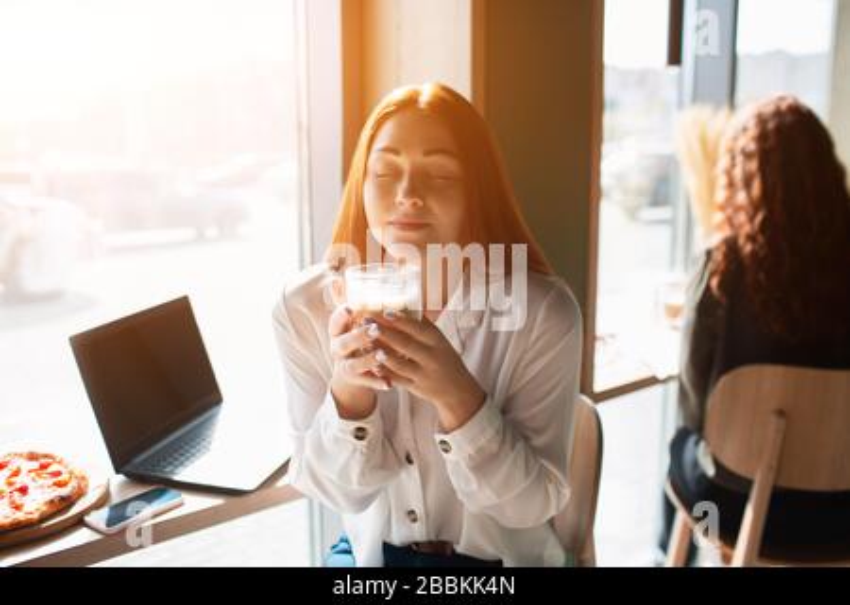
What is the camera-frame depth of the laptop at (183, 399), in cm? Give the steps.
Edges: (168, 300), (237, 495)
Physical size across the line of sight: about 30.6 cm
Size in pixels = sqrt((237 - 168)^2 + (495 - 300)^2) = 207 px
Focal length: about 730 px
Depth = focal length * physical size / size in pixels = 730 * 30.6 / 207 = 107.9 cm
